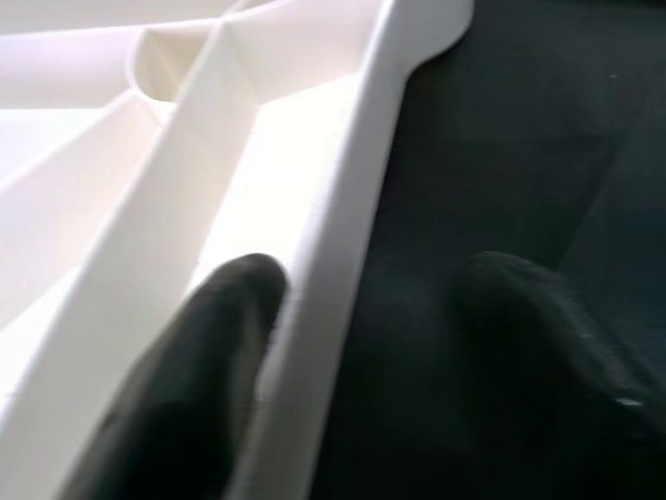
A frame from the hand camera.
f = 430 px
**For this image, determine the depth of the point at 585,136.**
Estimated at 0.123 m.

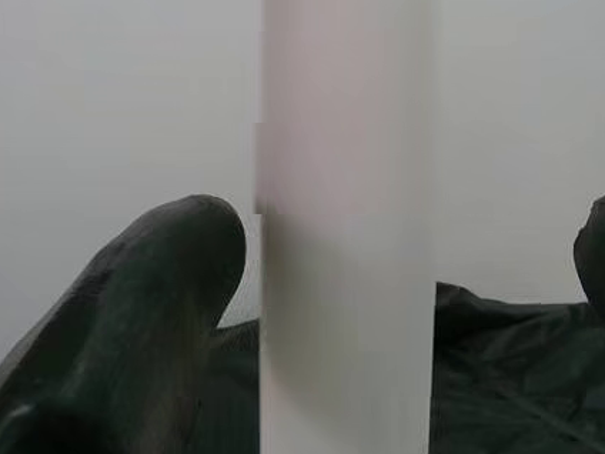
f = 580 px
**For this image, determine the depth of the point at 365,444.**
Estimated at 0.097 m.

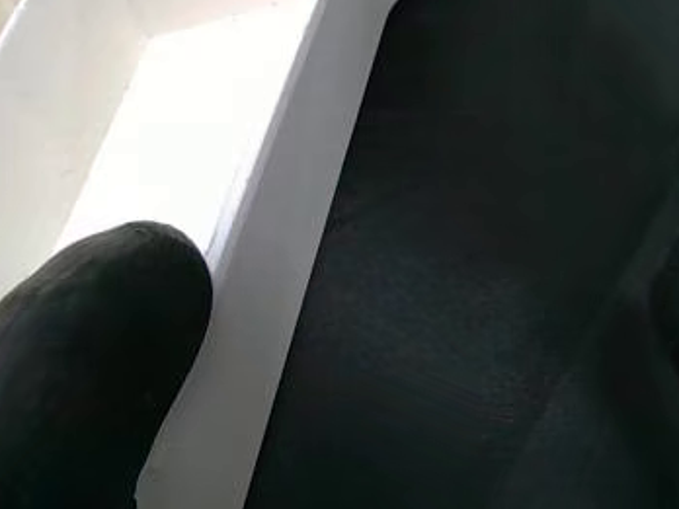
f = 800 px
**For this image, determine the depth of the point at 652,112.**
Estimated at 0.137 m.

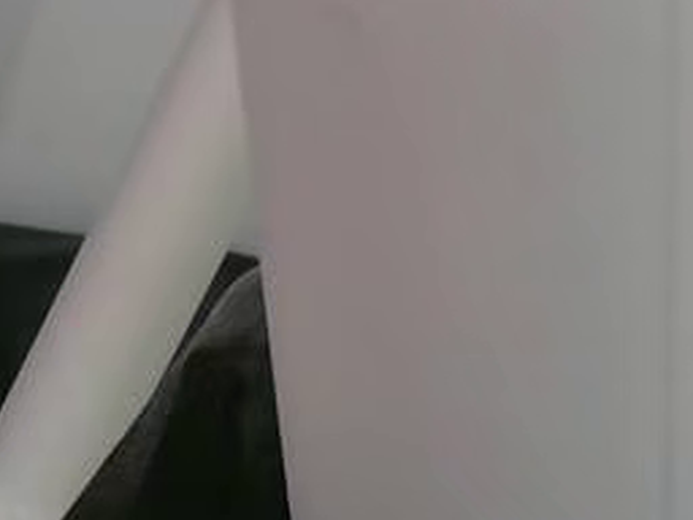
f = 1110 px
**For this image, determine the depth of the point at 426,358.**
Estimated at 0.053 m.

